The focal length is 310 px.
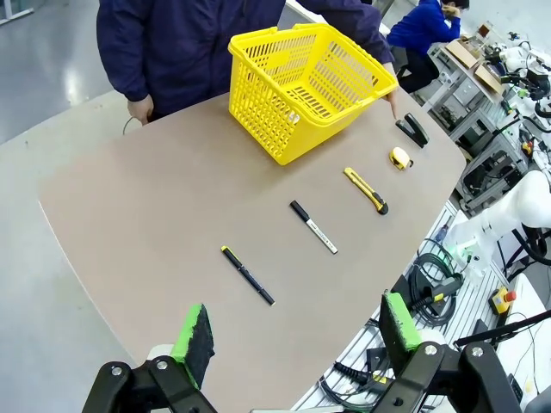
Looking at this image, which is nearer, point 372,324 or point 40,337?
point 372,324

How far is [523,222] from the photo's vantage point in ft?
2.321

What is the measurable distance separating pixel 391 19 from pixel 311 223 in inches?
143.92

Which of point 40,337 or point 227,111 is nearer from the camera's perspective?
point 227,111

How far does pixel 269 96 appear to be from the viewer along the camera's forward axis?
54.8 centimetres

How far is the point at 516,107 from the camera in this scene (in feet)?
6.595

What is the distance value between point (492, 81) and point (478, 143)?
2.833 ft

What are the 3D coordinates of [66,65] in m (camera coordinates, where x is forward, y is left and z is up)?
(1.693, 1.470, 1.018)

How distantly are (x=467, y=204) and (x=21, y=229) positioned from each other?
315.7 centimetres

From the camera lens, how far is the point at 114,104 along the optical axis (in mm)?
1678

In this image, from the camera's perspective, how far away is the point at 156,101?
2.395 feet

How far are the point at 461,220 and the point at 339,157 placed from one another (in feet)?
2.123

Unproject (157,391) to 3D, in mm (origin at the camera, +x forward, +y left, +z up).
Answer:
(88, 40, -62)

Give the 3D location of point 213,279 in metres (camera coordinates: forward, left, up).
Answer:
(0.512, 0.103, -0.118)

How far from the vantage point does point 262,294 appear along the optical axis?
52.5 cm

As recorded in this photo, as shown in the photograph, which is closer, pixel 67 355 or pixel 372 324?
pixel 372 324

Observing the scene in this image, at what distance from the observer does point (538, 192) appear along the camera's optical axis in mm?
645

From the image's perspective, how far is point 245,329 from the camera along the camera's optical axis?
0.490m

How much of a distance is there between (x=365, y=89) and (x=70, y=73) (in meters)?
1.993

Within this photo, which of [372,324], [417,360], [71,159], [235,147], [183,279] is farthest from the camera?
[71,159]

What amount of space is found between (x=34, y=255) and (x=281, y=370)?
4.259 ft

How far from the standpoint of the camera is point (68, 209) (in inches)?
18.51

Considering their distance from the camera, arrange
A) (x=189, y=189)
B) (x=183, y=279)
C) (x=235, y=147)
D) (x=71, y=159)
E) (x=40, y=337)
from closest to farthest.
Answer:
(x=183, y=279)
(x=189, y=189)
(x=235, y=147)
(x=40, y=337)
(x=71, y=159)
